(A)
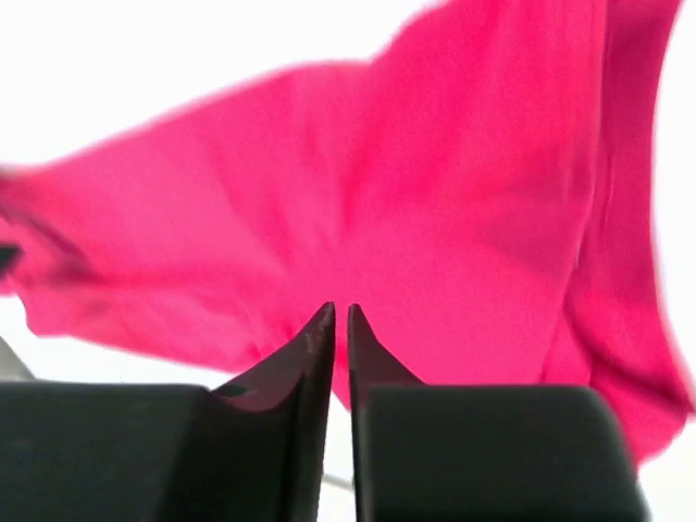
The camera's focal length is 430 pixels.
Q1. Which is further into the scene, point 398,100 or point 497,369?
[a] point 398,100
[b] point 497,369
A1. [b]

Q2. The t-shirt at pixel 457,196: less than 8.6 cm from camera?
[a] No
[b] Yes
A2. [a]

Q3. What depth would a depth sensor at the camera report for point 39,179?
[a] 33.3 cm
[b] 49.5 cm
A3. [a]

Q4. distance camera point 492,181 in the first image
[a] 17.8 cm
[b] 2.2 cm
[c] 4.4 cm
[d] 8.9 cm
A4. [a]

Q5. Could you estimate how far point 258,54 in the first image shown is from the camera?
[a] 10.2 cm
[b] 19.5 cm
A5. [b]

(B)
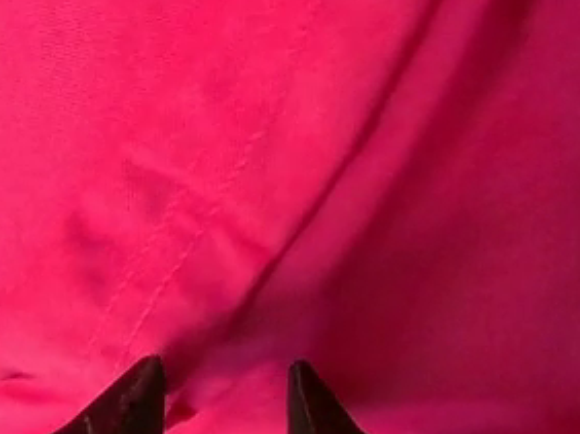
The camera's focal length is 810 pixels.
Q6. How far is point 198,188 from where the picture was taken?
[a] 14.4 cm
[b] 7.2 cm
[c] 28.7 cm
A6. [a]

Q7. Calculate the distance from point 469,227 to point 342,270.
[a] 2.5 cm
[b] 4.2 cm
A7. [a]

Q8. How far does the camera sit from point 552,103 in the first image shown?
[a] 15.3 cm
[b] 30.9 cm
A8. [a]

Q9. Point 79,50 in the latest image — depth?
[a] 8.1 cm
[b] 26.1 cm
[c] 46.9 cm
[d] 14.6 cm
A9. [d]

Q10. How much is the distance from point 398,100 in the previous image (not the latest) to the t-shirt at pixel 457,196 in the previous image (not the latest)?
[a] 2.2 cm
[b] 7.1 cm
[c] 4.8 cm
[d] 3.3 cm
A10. [c]

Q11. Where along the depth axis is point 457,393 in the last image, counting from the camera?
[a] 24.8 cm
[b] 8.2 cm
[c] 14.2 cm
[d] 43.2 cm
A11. [c]

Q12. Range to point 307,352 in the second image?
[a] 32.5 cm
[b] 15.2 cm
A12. [b]

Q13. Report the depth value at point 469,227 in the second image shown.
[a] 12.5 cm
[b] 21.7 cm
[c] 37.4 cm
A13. [a]

